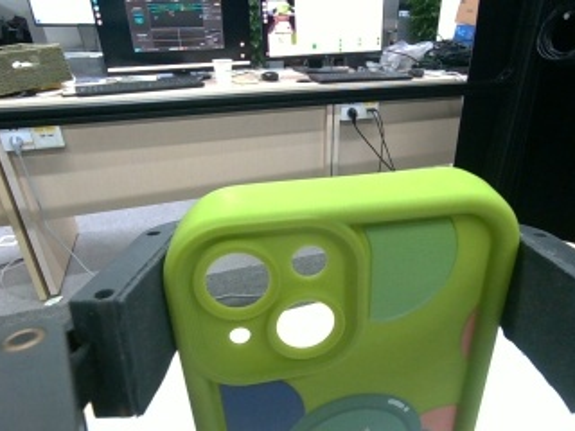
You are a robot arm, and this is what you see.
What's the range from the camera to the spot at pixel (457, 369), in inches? 3.4 inches
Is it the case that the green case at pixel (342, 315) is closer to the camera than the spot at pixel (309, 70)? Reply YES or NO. YES
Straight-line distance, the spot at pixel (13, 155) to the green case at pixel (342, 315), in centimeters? 162.6 centimeters
